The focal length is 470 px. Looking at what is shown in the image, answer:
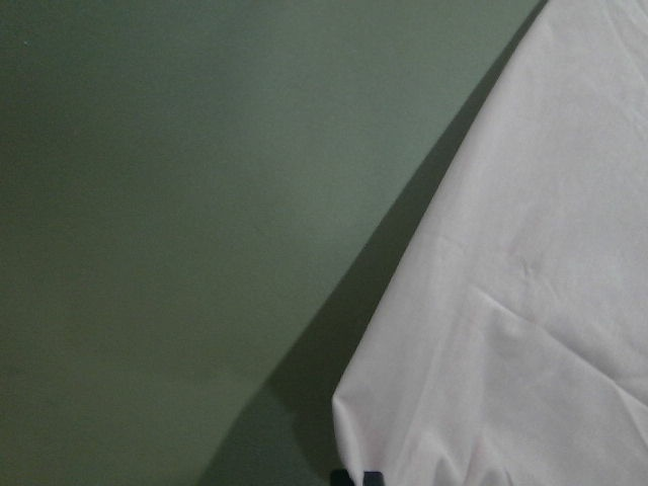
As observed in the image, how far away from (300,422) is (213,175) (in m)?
0.114

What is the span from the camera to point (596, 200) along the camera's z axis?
228 mm

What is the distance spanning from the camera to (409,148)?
0.219 m

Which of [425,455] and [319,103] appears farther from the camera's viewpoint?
[319,103]

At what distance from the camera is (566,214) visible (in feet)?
0.738

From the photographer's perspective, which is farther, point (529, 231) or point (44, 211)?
point (529, 231)

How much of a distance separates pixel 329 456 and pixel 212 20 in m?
0.200

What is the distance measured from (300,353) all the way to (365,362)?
0.032 m

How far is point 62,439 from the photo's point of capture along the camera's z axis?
19.0cm

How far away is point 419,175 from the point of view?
218 mm

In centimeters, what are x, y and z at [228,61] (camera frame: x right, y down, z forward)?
(-4.3, -8.3, 21.3)

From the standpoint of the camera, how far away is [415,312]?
0.204 m

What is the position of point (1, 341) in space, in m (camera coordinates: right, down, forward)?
(-0.132, 0.039, 0.191)

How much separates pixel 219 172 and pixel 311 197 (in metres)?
0.042

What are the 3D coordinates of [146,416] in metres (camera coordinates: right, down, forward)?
(-0.074, 0.071, 0.195)

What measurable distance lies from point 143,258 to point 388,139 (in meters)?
0.121

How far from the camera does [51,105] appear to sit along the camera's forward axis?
20.2cm

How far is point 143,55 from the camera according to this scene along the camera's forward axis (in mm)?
208

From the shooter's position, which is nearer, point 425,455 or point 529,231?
point 425,455

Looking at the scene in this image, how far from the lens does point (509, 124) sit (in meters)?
0.225

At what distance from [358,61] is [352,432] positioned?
162mm
